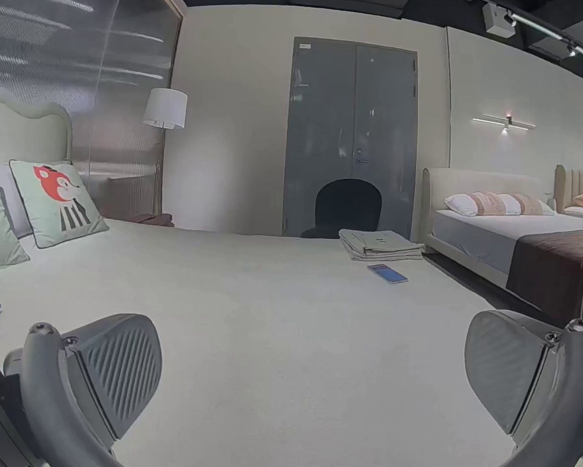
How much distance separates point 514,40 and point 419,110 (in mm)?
2211

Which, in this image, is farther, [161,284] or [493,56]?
[493,56]

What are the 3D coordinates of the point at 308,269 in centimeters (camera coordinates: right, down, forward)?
(5.4, 12.1, 92.9)

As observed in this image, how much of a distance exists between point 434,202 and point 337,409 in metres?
2.75

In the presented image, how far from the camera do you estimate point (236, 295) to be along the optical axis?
0.70 m

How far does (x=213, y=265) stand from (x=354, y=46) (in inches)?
111.32

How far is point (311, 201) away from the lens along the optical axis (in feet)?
9.52

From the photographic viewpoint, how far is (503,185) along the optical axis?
2.60 m

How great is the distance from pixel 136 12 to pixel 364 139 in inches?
102.75

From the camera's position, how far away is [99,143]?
170.9 centimetres

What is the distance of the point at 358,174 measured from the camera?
2.83m

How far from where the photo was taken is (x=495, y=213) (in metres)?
2.24

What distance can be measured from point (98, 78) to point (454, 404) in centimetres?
244.6

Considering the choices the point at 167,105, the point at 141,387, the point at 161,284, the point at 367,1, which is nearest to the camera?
the point at 141,387

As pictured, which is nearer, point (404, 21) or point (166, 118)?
point (166, 118)

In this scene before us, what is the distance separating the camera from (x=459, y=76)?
2.51 meters

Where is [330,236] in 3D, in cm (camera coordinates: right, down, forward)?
(25.7, 2.4, 183.0)

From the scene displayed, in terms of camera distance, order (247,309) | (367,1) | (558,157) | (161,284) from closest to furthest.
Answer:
(247,309) → (161,284) → (367,1) → (558,157)

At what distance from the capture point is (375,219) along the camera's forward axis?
6.208 ft

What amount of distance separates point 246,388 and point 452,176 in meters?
2.96

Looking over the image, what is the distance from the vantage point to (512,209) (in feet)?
7.41

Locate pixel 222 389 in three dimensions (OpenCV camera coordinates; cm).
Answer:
(-10.7, 24.1, 38.1)

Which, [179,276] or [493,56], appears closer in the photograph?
[179,276]
